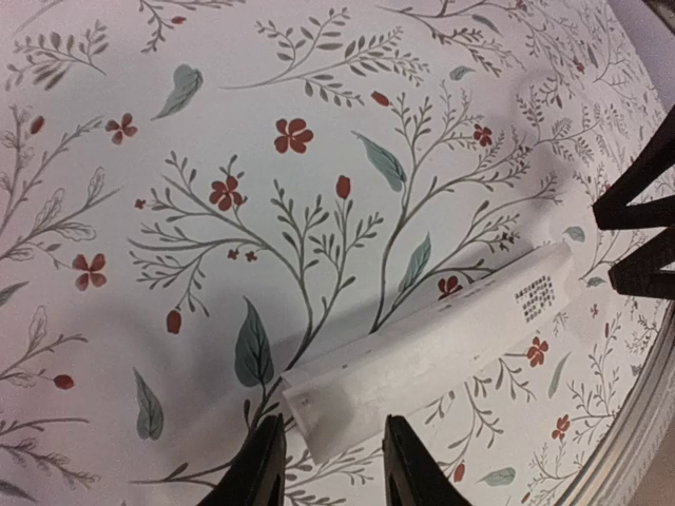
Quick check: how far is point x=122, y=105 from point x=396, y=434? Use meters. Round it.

Straight line: 0.15 meters.

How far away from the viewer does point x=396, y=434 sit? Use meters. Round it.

Depth: 0.08 meters.

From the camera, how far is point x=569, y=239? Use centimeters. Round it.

It's roughly 19 centimeters from the lens.

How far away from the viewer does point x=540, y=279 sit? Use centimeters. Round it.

The depth is 14 centimeters.

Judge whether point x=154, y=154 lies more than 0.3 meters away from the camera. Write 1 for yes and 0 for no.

0

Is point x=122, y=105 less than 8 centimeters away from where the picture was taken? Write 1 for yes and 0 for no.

0

